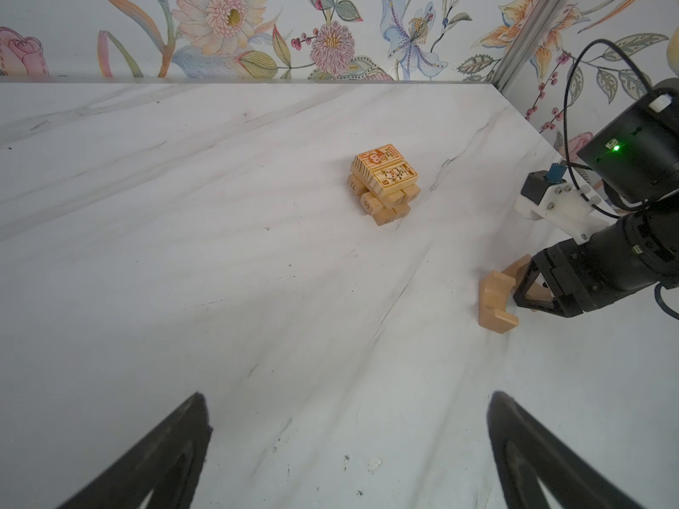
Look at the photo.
### the depth at the surface at (252,40), in cm? Reply in plain English.
Around 47.9 cm.

### nearer the camera? the surface at (432,19) or the surface at (81,261)
Reply in plain English.
The surface at (81,261).

### Find the depth of the surface at (247,397). In cm, please. Reply in plain English.
Depth: 25.2 cm.

### distance the surface at (276,357) and the surface at (247,397)
In cm, please. Reply in plain English.
3.8 cm

### Check the photo: how much farther is the surface at (483,52) than the surface at (276,357), in cm? Reply in plain English.
That's about 38.9 cm.

